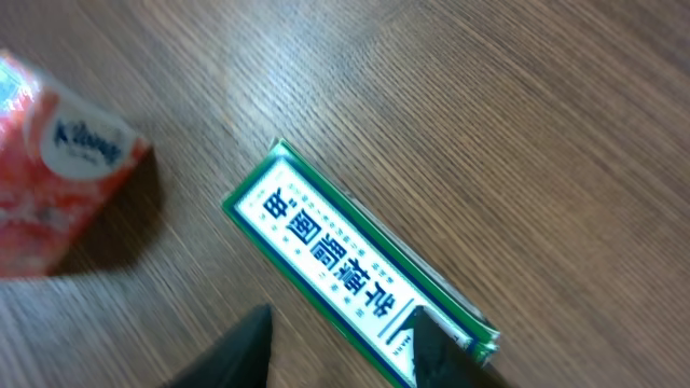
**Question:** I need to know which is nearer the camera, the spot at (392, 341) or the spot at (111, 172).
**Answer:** spot at (392, 341)

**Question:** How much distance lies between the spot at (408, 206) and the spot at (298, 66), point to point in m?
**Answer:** 0.079

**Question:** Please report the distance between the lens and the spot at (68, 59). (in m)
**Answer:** 0.169

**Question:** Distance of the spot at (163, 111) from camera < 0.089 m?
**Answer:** no

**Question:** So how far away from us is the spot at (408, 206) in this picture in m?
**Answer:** 0.140

